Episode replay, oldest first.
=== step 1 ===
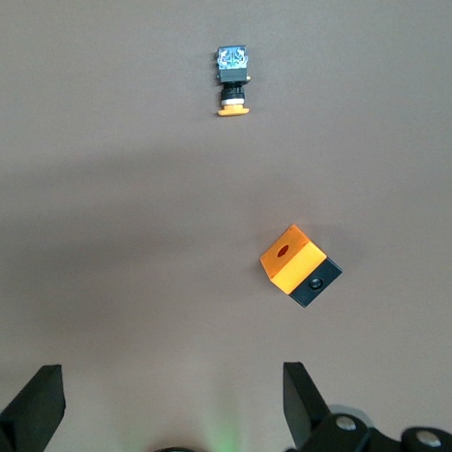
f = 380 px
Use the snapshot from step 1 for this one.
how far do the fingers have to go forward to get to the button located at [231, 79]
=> 30.5 centimetres
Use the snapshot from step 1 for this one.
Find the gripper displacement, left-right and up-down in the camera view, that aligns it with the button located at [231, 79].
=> 5.4 centimetres to the right and 20.9 centimetres up
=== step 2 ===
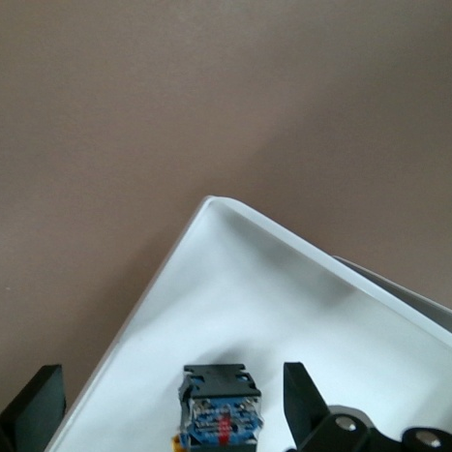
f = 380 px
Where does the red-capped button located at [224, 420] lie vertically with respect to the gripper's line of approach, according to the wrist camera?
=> 2.6 centimetres down
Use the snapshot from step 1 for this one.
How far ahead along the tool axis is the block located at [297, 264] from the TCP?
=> 31.2 centimetres
